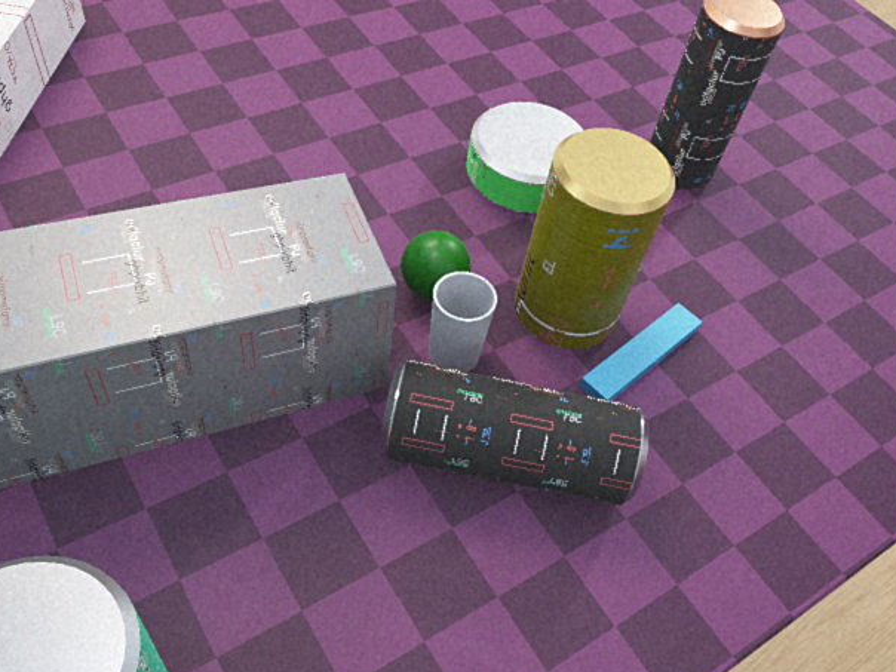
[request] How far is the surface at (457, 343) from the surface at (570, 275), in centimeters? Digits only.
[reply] 7.3
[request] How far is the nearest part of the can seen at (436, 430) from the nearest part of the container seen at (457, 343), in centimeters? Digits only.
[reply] 2.1
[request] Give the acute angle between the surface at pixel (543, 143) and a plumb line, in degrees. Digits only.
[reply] 90
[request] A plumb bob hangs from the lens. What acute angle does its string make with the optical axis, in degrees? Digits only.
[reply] 38
